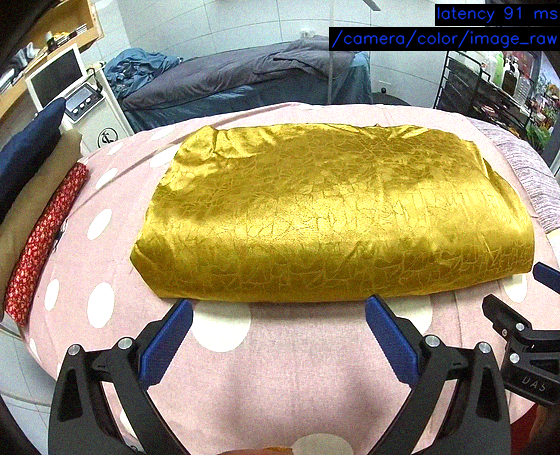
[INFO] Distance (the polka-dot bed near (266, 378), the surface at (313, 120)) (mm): 475
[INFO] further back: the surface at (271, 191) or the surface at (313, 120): surface at (313, 120)
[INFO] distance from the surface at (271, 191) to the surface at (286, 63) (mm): 768
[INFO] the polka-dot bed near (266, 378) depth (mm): 184
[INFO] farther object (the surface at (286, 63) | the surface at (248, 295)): surface at (286, 63)
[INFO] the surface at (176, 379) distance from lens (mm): 186
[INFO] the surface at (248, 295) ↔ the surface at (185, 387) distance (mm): 140
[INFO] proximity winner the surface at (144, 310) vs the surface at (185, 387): surface at (185, 387)
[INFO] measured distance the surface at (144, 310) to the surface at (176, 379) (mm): 101
